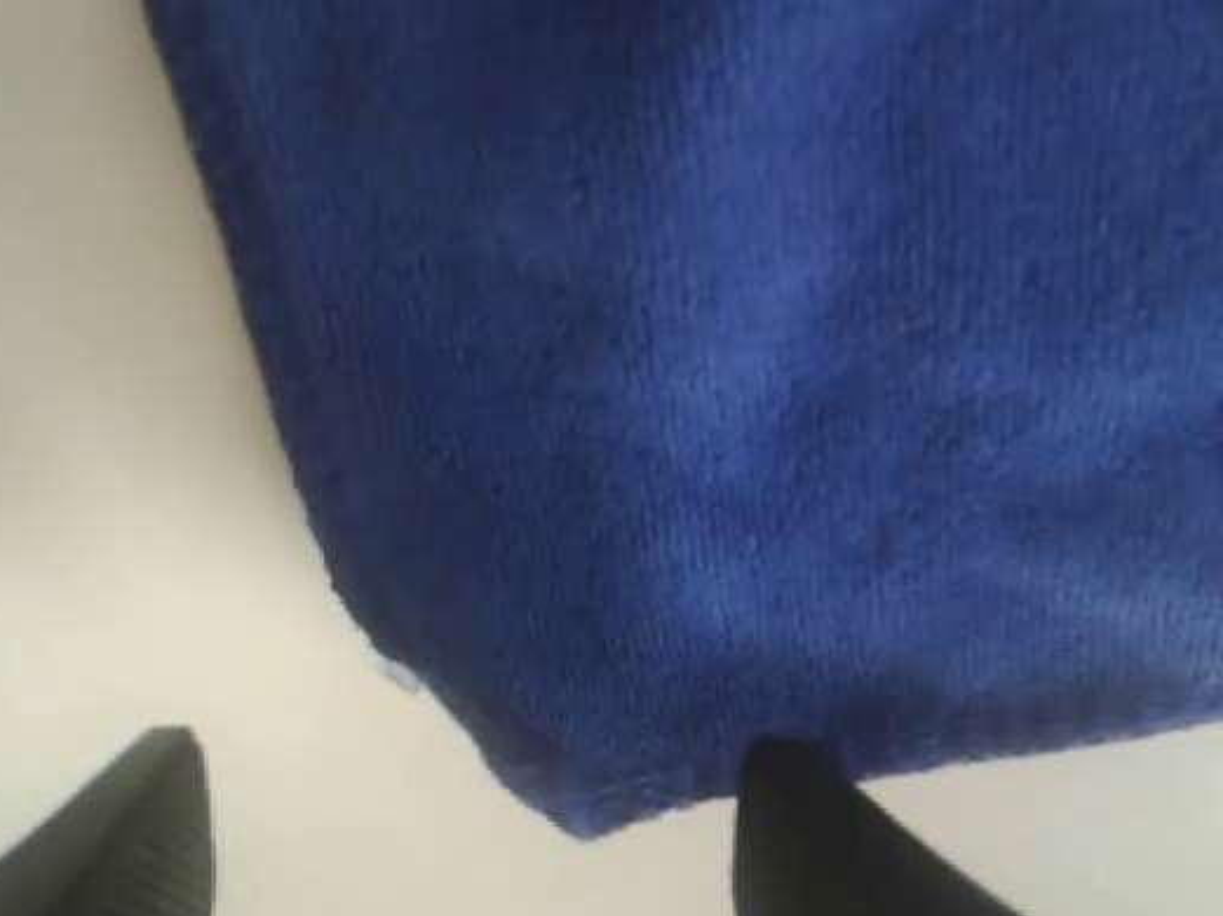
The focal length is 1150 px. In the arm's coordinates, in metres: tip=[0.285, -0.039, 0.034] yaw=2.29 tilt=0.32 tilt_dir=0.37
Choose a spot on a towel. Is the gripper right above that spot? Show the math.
Towel: at (731, 379)
Going straight down, the gripper lands at: (473, 751)
Error right in the picture ≈ 0.020 m
Error up in the picture ≈ 0.045 m
Picture right, in the arm's axes = (cos(yaw), sin(yaw)) = (cos(2.29), sin(2.29)) = (-0.659, 0.752)
Picture up, in the arm's axes = (-sin(yaw), cos(yaw)) = (-0.752, -0.659)
Move = error right · picture right + error up · picture up = 0.020 · (-0.659, 0.752) + 0.045 · (-0.752, -0.659) = (-0.047, -0.015) m
Goal = tip + move = (0.285, -0.039) + (-0.047, -0.015) = (0.238, -0.054) m
Distance to move = √((-0.047)² + (-0.015)²) = 0.049 m
Lined up (within 0.02 m)? 0.049 ≥ 0.02, so no
